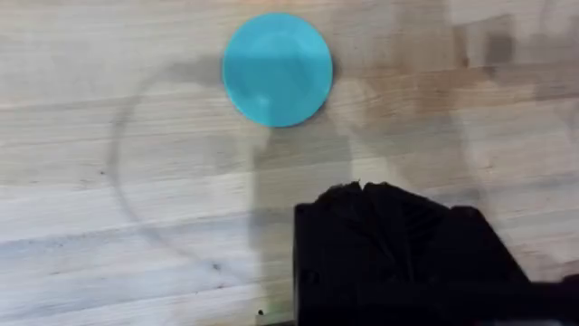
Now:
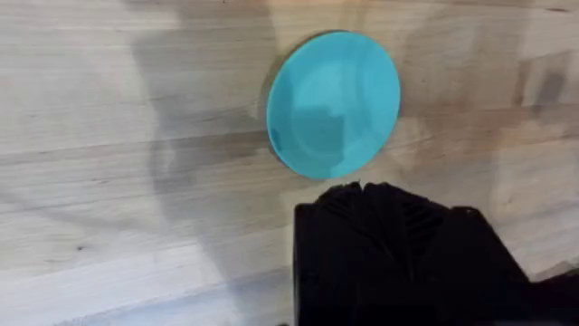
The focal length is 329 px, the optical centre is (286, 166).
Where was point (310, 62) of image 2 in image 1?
[251, 36]
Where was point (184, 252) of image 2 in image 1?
[173, 186]
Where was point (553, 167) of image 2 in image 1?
[536, 131]
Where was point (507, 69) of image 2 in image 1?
[440, 34]
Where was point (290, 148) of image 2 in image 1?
[246, 103]
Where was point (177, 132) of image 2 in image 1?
[163, 91]
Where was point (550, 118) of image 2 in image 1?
[510, 78]
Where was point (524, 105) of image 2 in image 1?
[471, 67]
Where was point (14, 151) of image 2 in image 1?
[66, 103]
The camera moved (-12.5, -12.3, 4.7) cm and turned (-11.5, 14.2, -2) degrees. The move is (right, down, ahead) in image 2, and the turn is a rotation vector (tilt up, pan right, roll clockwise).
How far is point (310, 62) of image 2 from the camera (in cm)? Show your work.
In image 1: (251, 36)
Lens distortion: small
With the camera's turn undone = (251, 36) rotated by (11.5, -14.2, 2) degrees = (162, -63)
Parallax in x = 162 - 310 = -148 px
Pixels from centre = 162 - 286 = -124 px
Depth = (focal length * move right - pixels from centre * move ahead) / parallax = (329 * (-12.5) - (-124) * 4.7) / (-148) = (-4112.5 - (-582.8)) / (-148) = -3529.7 / (-148) = 23.8 cm
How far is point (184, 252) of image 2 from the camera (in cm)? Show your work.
In image 1: (173, 186)
Lens distortion: small
With the camera's turn undone = (173, 186) rotated by (11.5, -14.2, 2) degrees = (70, 111)
Parallax in y = 111 - 252 = -141 px
Pixels from centre = 111 - 166 = -55 px
Depth = (focal length * move down - pixels from centre * move ahead) / parallax = (329 * (-12.3) - (-55) * 4.7) / (-141) = (-4046.7 - (-258.5)) / (-141) = -3788.2 / (-141) = 26.9 cm
